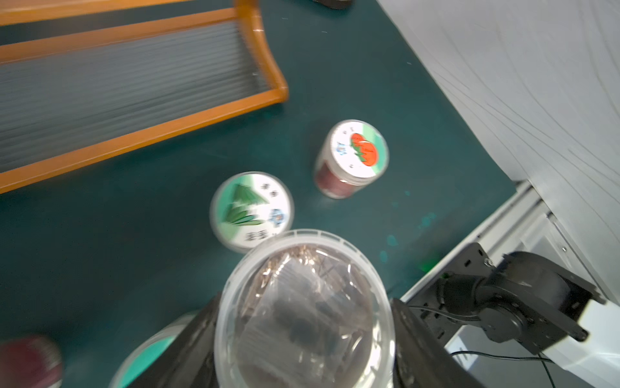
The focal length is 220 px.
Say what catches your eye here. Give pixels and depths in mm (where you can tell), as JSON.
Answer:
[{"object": "leaf-lidded jar", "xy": [252, 210], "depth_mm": 230}, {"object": "seed container", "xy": [303, 312]}]

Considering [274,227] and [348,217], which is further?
[348,217]

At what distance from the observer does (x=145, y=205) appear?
0.29 metres

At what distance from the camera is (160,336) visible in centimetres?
19.0

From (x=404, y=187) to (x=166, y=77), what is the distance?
0.42m

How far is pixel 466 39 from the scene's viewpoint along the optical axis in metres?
0.44

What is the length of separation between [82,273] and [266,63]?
0.35 m

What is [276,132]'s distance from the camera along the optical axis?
358 mm

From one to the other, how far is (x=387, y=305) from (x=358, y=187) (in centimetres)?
21.9

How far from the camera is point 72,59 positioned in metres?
0.31

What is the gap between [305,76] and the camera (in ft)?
1.32

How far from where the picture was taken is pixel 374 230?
0.35m

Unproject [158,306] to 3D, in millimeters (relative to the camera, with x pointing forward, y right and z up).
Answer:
(261, -178, -133)

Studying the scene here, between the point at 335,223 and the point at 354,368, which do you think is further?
the point at 335,223

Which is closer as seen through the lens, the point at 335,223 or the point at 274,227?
the point at 274,227

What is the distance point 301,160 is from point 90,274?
29.7cm

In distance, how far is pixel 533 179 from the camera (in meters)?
0.45

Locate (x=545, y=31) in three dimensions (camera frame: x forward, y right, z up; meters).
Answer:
(0.349, 0.386, 0.235)
